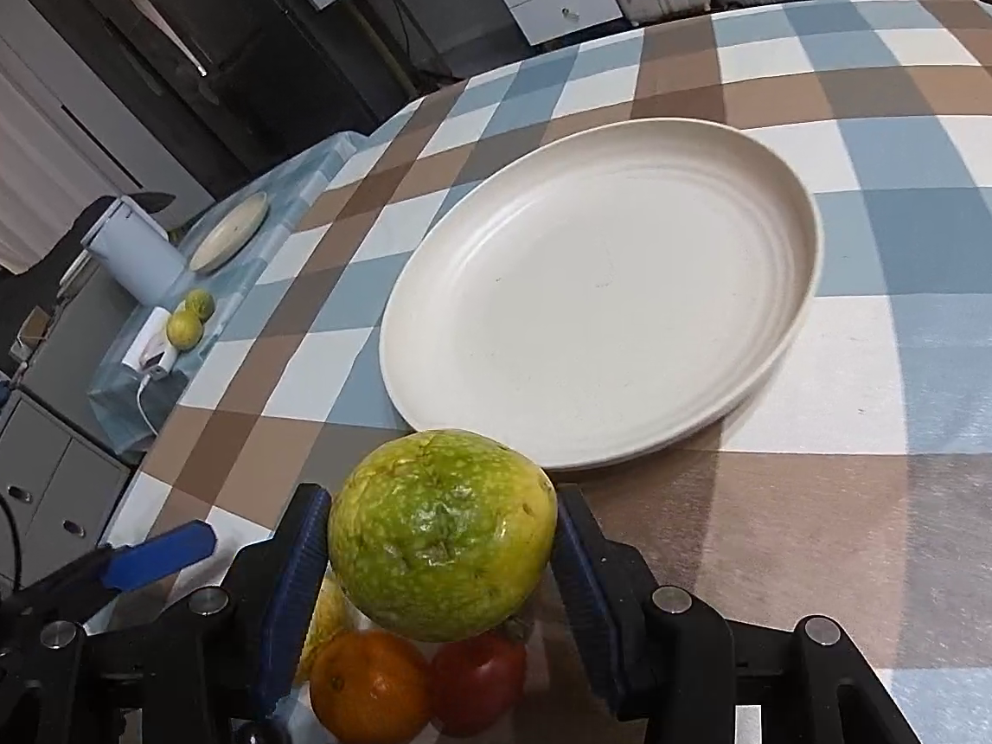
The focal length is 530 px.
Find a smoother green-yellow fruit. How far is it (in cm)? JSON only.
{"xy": [438, 534], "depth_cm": 9.3}
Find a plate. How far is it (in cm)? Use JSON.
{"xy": [241, 221], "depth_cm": 90.0}
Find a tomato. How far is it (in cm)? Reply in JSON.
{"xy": [477, 674], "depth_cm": 13.0}
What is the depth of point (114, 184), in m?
2.920
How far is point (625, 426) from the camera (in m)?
0.175
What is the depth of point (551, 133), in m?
0.340
